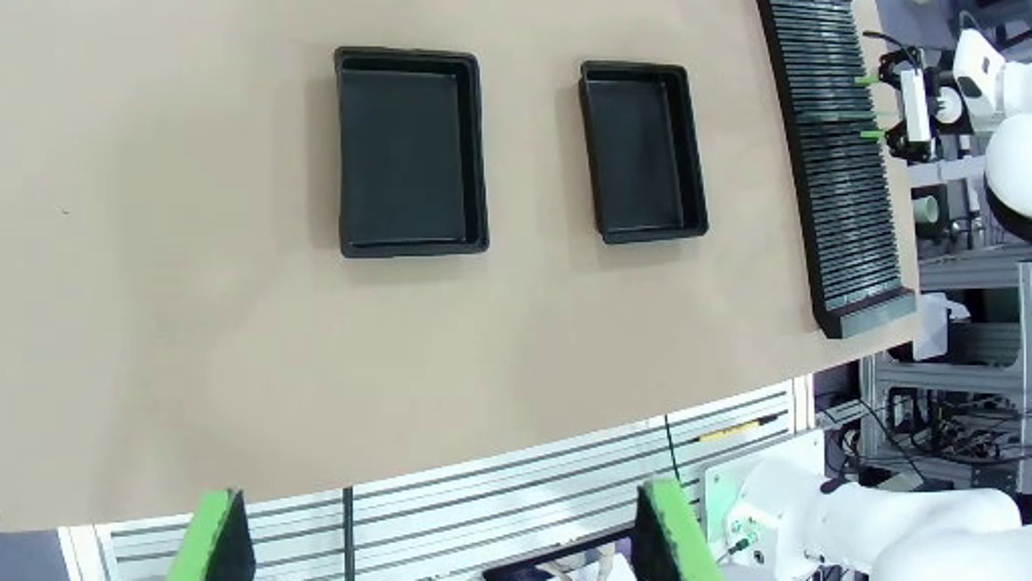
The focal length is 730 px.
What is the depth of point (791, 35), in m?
0.82
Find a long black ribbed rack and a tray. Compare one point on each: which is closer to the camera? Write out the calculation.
Long black ribbed rack: pixel (859, 293), depth ≈ 85.0 cm
Tray: pixel (408, 101), depth ≈ 67.2 cm
Compare the depths: 67.2 < 85.0
Closer: tray
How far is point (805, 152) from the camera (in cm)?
82.2
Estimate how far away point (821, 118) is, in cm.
83.6
